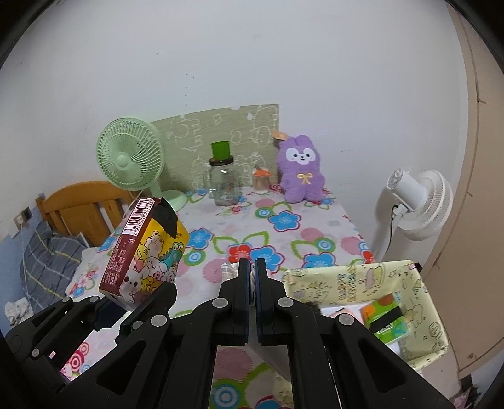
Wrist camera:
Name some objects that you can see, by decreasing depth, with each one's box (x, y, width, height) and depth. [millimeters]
- glass jar: [207, 156, 33, 50]; 547 mm
- purple plush toy: [277, 135, 48, 68]; 545 mm
- green fan: [96, 118, 91, 93]; 404 mm
- green packet: [360, 293, 48, 51]; 194 mm

